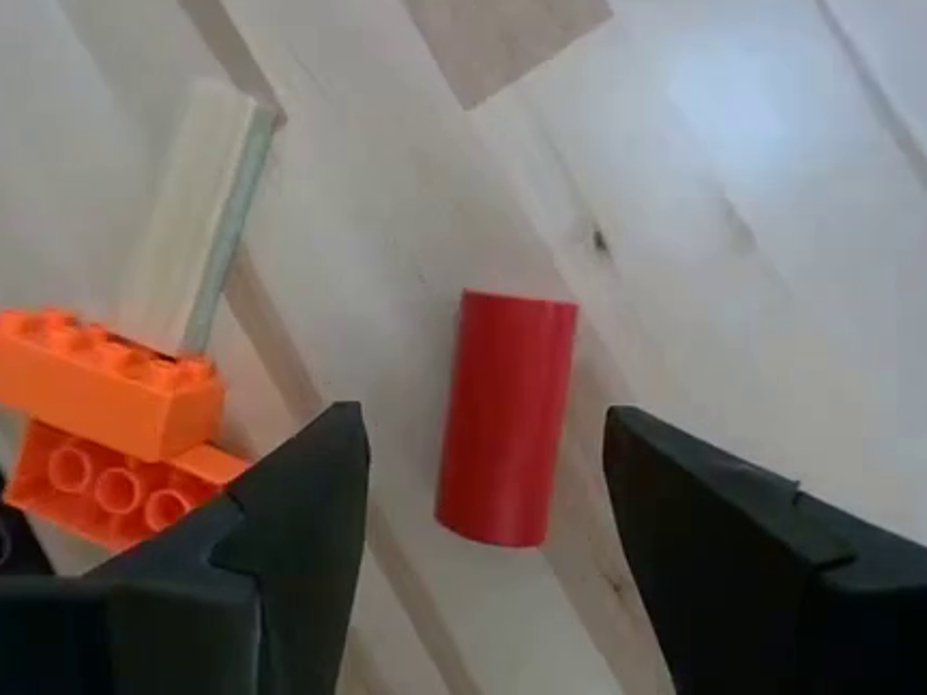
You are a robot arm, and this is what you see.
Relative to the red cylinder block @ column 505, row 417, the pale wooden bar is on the left in the image.
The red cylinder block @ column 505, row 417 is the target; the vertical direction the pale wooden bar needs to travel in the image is down.
